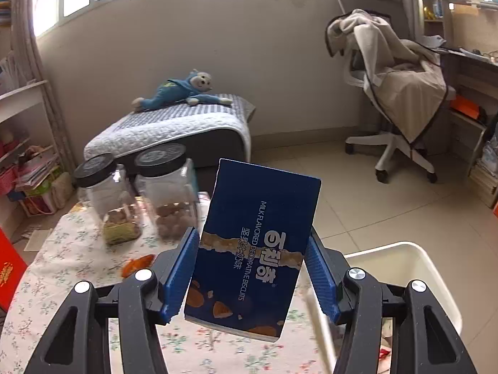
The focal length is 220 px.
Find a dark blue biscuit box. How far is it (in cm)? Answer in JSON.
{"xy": [255, 245], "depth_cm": 10.5}
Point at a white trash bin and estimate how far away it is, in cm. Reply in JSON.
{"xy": [416, 262], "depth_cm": 29.9}
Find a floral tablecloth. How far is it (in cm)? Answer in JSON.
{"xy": [75, 262], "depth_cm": 33.0}
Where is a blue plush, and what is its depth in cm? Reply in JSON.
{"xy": [176, 90], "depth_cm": 85.4}
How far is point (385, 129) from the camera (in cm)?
121.9
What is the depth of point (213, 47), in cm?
101.2
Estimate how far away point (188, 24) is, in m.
0.92
